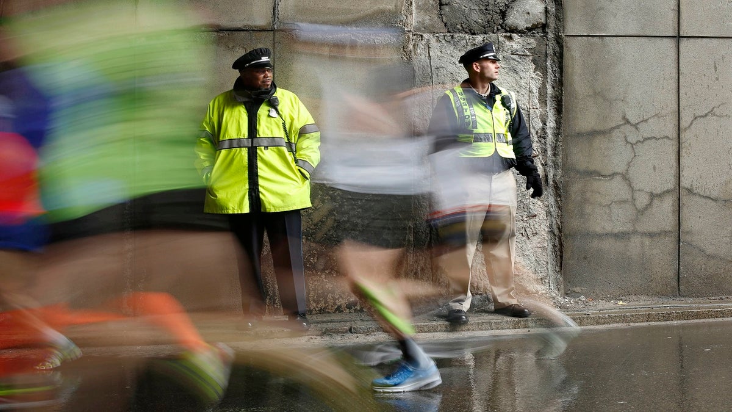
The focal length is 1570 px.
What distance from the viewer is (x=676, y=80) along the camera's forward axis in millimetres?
13195

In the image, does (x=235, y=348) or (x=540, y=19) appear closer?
(x=235, y=348)

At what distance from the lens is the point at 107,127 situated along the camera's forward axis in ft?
31.1

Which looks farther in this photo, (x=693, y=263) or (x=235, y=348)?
(x=693, y=263)

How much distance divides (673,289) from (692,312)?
144 centimetres

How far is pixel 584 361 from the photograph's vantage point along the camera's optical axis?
881 cm

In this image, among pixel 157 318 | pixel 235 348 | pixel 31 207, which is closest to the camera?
pixel 31 207

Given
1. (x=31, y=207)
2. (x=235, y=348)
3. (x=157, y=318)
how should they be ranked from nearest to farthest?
1. (x=31, y=207)
2. (x=235, y=348)
3. (x=157, y=318)

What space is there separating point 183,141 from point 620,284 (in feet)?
14.2

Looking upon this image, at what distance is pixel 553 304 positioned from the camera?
12484 millimetres

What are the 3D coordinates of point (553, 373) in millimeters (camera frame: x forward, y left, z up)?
(8266, -985, -881)

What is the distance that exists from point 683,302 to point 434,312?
7.57ft

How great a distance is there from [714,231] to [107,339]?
5.62 m

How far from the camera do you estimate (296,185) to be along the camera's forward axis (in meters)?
10.3

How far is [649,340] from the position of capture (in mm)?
10031

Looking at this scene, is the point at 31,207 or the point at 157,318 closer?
the point at 31,207

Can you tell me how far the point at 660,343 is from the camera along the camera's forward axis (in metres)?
9.83

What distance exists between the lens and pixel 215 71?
1185 cm

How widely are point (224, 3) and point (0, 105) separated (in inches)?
174

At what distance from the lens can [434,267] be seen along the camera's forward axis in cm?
1254

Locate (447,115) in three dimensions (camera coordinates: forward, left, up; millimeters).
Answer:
(11187, -579, 642)

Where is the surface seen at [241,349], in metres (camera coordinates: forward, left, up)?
(9.73, 0.77, -0.89)

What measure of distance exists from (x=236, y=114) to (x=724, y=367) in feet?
12.1
